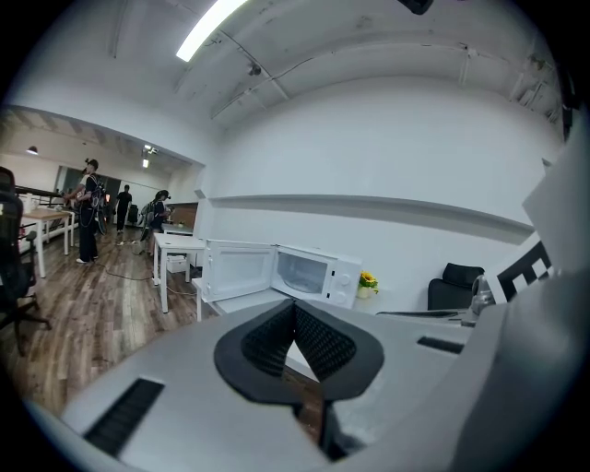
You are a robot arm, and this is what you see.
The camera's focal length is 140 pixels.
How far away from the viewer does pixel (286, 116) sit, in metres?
Roughly 1.60m.
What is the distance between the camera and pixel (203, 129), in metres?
Roughly 2.05m.
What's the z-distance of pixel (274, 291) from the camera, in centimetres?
Roughly 72cm.
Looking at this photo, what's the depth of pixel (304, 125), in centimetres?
Roughly 142cm.
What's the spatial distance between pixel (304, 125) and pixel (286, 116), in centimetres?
Roughly 45cm.
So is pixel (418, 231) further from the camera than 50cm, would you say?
Yes.
